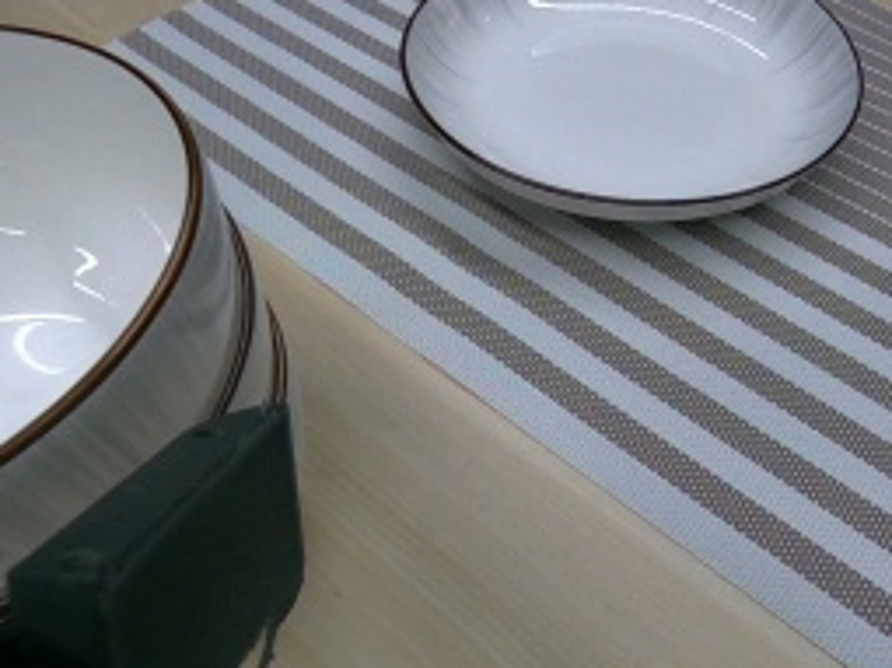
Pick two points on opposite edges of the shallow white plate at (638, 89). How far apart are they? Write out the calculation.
Physical span ≈ 17.3 cm
Edges: (411, 92), (858, 92)
Apparent span = 858 − 411 = 447 px
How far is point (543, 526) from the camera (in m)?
0.223
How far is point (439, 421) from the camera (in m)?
0.241
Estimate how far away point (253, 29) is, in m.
0.355
